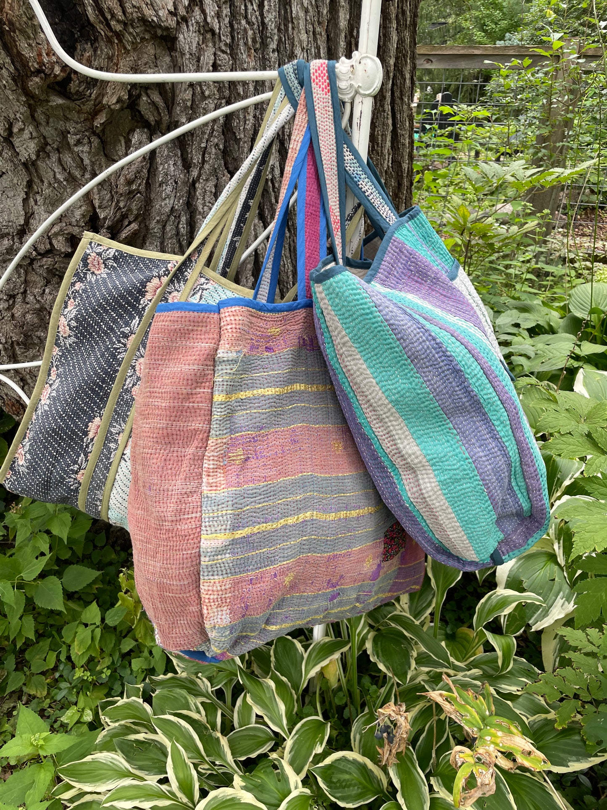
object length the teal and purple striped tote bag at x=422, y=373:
63.8 cm
